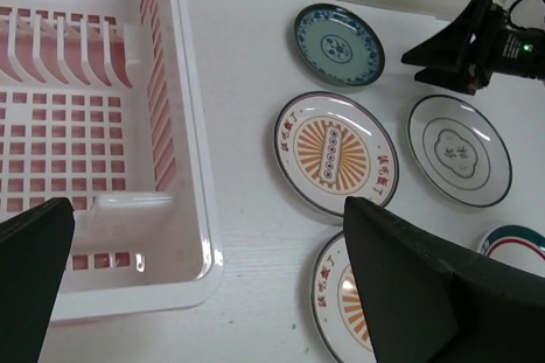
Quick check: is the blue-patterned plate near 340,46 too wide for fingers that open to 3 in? yes
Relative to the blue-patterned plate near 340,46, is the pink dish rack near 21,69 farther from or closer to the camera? closer
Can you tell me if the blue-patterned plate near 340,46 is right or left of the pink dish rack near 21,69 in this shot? right
